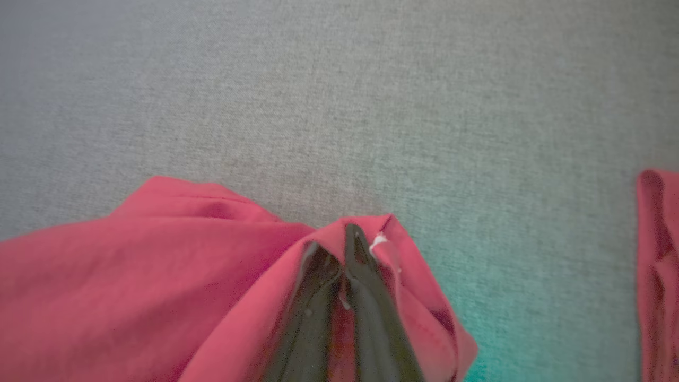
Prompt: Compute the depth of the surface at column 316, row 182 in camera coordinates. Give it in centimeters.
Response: 12.5 cm

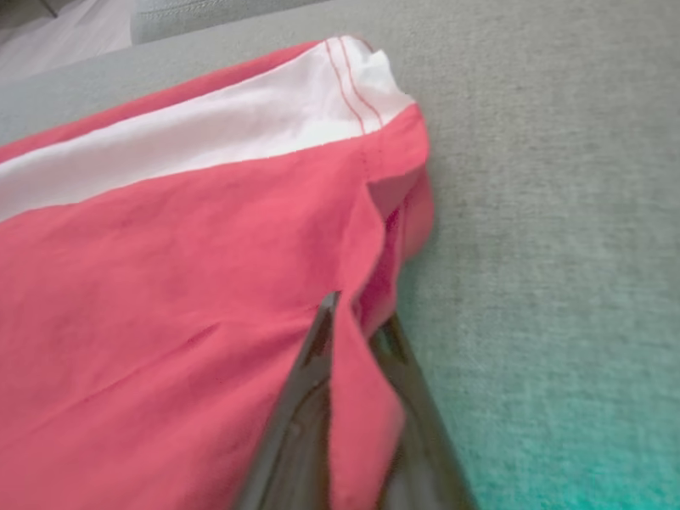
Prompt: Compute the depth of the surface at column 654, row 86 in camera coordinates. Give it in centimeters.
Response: 11.9 cm

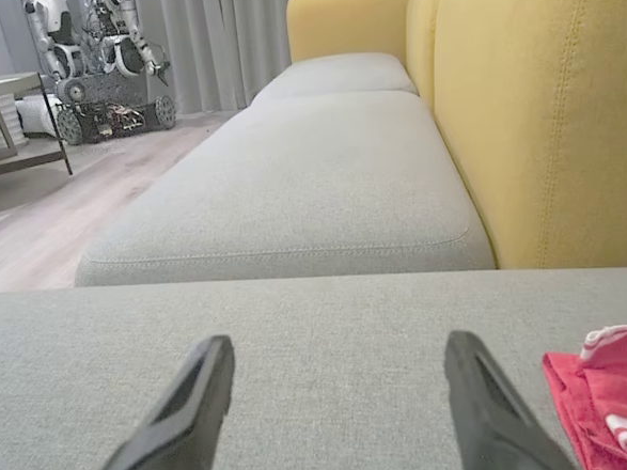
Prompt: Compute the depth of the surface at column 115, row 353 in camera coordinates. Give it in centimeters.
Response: 39.0 cm

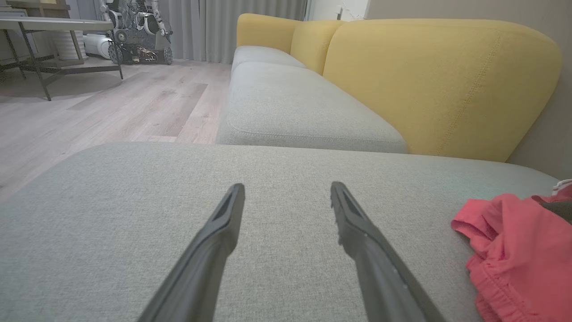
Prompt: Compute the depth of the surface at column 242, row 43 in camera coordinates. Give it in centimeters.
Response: 255.6 cm

